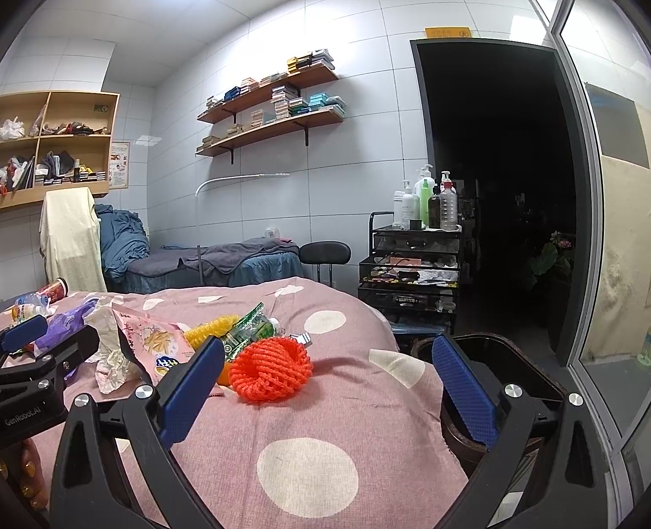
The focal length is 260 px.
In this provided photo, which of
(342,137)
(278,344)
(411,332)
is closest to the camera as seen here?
(278,344)

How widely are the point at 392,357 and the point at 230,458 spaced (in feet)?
0.685

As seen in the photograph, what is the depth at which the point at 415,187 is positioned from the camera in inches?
39.80

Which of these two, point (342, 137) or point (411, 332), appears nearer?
point (411, 332)

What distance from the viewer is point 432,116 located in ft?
3.830

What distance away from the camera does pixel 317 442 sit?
16.3 centimetres

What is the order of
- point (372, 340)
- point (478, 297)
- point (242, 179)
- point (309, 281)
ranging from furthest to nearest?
point (478, 297) > point (242, 179) > point (309, 281) > point (372, 340)

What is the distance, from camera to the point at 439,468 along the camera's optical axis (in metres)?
0.142

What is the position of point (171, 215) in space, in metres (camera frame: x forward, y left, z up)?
(2.348, 1.618, 0.513)

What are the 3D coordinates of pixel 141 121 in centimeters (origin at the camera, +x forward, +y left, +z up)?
(232.0, 237.5, 183.3)

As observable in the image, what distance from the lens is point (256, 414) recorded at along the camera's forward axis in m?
0.187

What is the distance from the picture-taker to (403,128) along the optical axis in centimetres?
125.0

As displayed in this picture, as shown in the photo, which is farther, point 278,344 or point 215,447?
point 278,344

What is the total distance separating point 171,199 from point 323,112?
1.920 m

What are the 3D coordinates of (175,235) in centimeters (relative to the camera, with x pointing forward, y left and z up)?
(235.9, 156.4, 30.6)

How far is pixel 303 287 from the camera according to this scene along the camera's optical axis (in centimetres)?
57.6

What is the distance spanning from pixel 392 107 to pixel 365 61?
397 mm

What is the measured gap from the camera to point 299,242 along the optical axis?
1678 millimetres

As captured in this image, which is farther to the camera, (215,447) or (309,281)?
(309,281)

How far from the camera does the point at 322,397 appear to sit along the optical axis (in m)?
0.221

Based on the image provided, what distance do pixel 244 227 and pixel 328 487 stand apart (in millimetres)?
1907

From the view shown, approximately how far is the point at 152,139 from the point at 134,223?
1153 mm

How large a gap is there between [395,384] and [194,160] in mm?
2483
